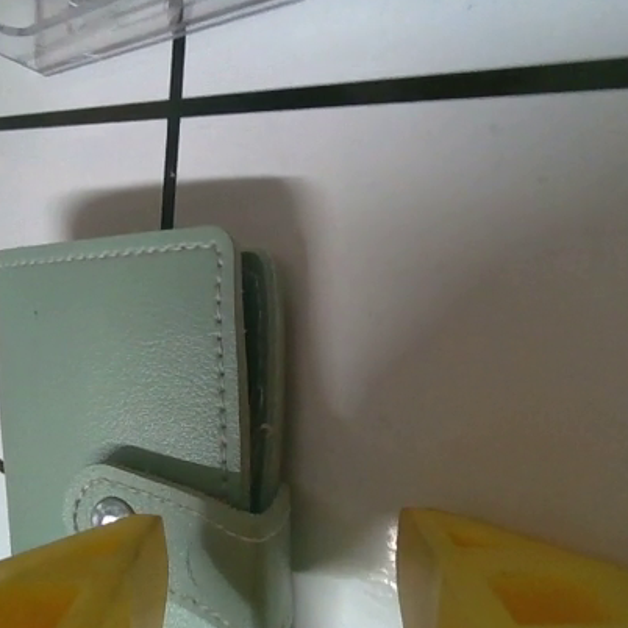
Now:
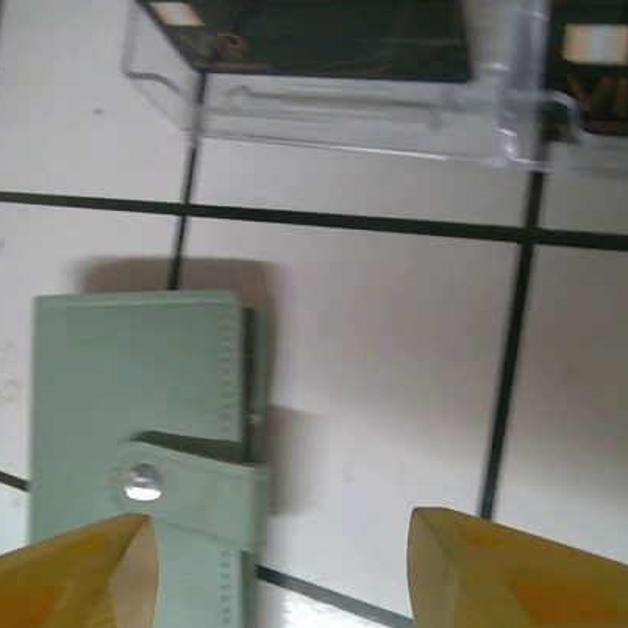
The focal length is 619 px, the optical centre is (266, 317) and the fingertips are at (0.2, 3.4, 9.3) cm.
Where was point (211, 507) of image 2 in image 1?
[205, 569]
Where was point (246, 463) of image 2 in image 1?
[250, 506]
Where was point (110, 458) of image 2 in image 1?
[73, 485]
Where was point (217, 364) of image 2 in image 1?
[206, 346]
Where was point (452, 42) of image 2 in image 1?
out of view
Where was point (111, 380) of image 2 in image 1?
[77, 369]
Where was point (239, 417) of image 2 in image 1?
[241, 431]
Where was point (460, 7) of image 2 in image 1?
out of view
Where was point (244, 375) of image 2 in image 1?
[246, 362]
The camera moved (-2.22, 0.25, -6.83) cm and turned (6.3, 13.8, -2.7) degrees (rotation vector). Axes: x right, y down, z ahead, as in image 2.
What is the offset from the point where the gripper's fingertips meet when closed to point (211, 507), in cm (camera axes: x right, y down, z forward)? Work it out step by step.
In image 1: (205, 569)
Lens distortion: small
Without the rotation = (205, 569) rotated by (-6.3, -13.8, 2.7) degrees = (24, 664)
Shift in x = 24 - 211 = -187 px
Pixels from centre = 24 - 266 = -242 px
Depth = (focal length · move right - pixels from centre · move ahead) / shift = (619 · (-2.22) - (-242) · (-6.83)) / (-187) = (-1374.18 - 1652.86) / (-187) = -3027.04 / (-187) = 16.2 cm
Right of the camera = (x - centre x) · depth / focal length = (211 - 266) · 16.2 / 619 = -1.4 cm
Down from the camera = (y - centre y) · depth / focal length = (507 - 317) · 16.2 / 619 = 5.0 cm
From the fingertips = (right, down, depth) - fingertips = (-1.4, 5.0, 16.2) - (0.2, 3.4, 9.3) = (-1.6, 1.6, 6.9) cm
Is that point where the fingertips would close? no
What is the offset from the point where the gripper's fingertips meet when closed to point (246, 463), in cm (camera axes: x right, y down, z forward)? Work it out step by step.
In image 1: (250, 506)
Lens distortion: small
Without the rotation = (250, 506) rotated by (-6.3, -13.8, 2.7) degrees = (81, 588)
Shift in x = 81 - 246 = -165 px
Pixels from centre = 81 - 266 = -185 px
Depth = (focal length · move right - pixels from centre · move ahead) / shift = (619 · (-2.22) - (-185) · (-6.83)) / (-165) = (-1374.18 - 1263.55) / (-165) = -2637.73 / (-165) = 16.0 cm
Right of the camera = (x - centre x) · depth / focal length = (246 - 266) · 16.0 / 619 = -0.5 cm
Down from the camera = (y - centre y) · depth / focal length = (463 - 317) · 16.0 / 619 = 3.8 cm
From the fingertips = (right, down, depth) - fingertips = (-0.5, 3.8, 16.0) - (0.2, 3.4, 9.3) = (-0.7, 0.4, 6.7) cm
Is that point where the fingertips would close? no
